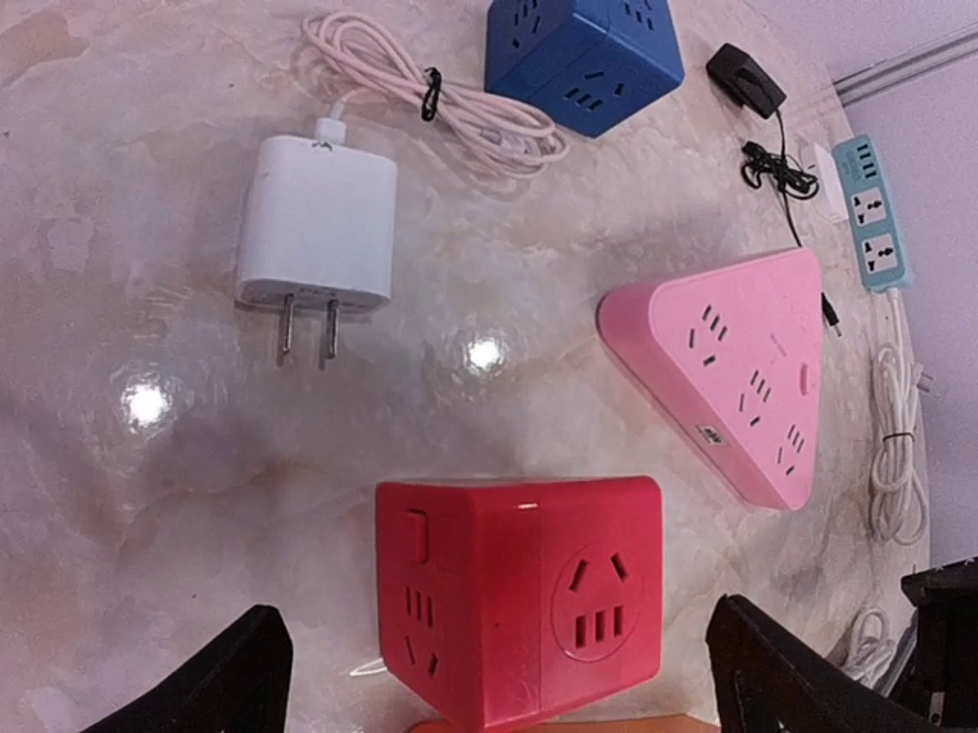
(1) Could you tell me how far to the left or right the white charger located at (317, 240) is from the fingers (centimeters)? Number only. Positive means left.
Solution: 4.5
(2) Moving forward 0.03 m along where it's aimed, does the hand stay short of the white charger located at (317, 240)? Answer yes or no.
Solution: Yes.
